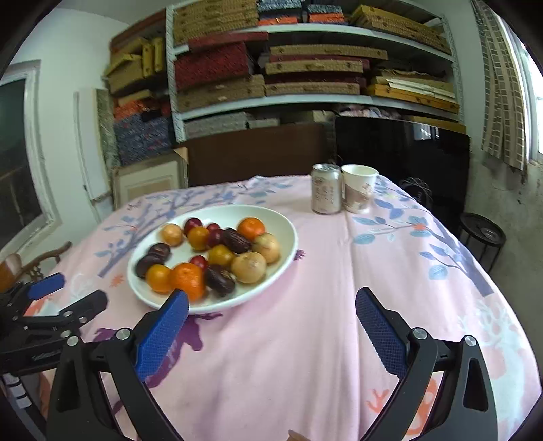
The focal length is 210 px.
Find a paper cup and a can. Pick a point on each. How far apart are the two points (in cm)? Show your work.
Paper cup: at (359, 178), depth ≈ 34.7 cm
Can: at (326, 187), depth ≈ 37.6 cm
Gap in the image plane ≈ 5.6 cm
Depth gap = 37.6 − 34.7 = 2.9 cm
Straight-line distance = √(gap in the image plane² + depth gap²) = √(5.6² + 2.9²) = 6.3 cm
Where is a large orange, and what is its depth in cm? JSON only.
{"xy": [187, 276], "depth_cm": 21.2}
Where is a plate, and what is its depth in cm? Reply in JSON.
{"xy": [227, 216], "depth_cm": 38.8}
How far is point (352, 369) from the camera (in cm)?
14.6
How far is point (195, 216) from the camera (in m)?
0.384
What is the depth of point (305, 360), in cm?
16.3
